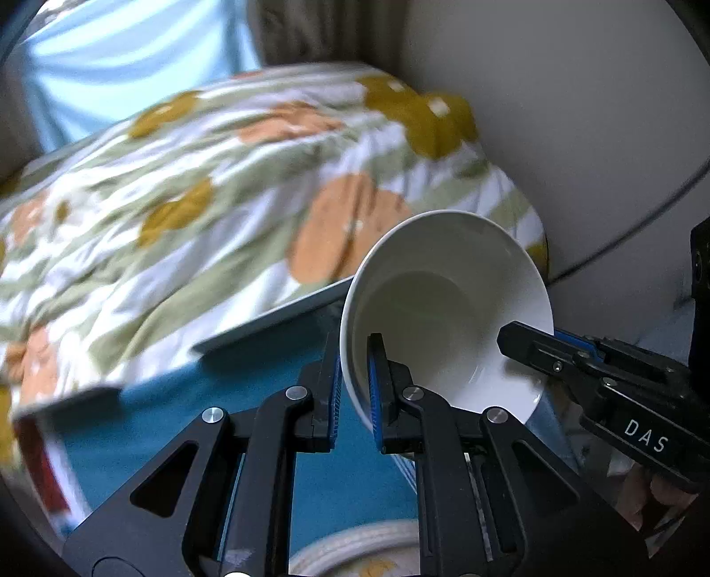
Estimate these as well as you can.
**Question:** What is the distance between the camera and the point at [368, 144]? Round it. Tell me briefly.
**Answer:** About 24 in from the camera.

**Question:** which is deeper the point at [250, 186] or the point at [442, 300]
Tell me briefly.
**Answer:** the point at [250, 186]

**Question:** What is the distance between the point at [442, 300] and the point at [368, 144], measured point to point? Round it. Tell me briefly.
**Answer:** Somewhere around 22 in.

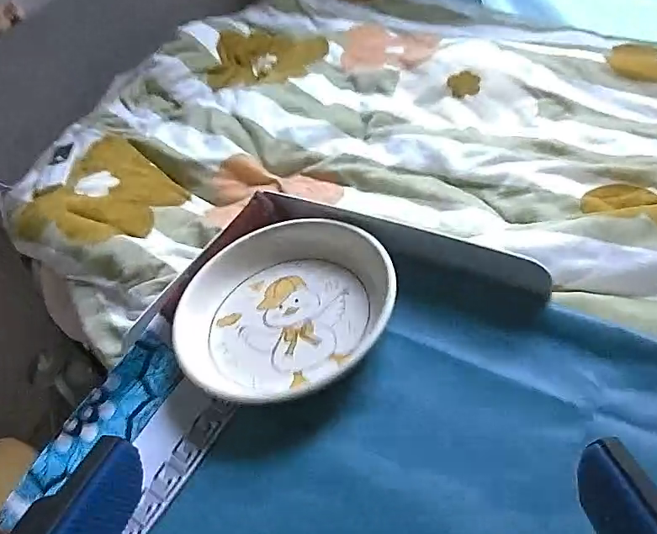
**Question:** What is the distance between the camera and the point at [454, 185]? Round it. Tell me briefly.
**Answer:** About 30 in from the camera.

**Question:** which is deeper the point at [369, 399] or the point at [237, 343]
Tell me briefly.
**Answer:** the point at [237, 343]

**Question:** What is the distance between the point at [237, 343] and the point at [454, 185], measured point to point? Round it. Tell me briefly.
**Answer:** Somewhere around 19 in.

